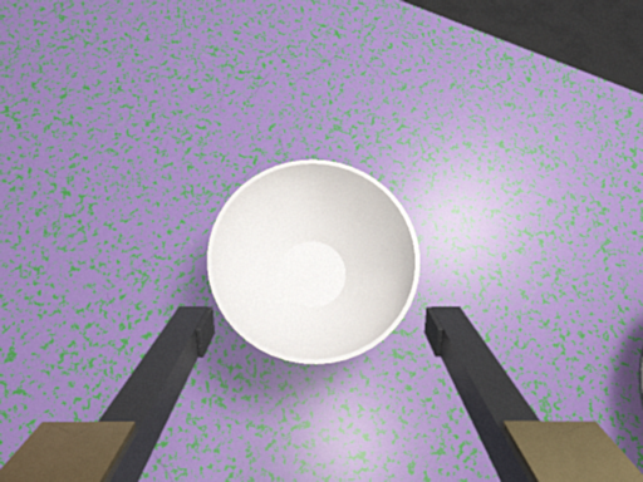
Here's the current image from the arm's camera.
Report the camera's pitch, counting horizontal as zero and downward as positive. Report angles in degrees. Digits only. 71
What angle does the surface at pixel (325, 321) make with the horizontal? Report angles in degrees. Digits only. 46
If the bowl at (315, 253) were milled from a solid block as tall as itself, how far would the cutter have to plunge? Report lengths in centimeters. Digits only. 3.9
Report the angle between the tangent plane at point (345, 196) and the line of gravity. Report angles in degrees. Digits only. 36
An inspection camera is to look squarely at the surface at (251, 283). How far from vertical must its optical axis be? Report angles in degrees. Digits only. 48
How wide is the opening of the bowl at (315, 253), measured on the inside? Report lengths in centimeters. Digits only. 9.9
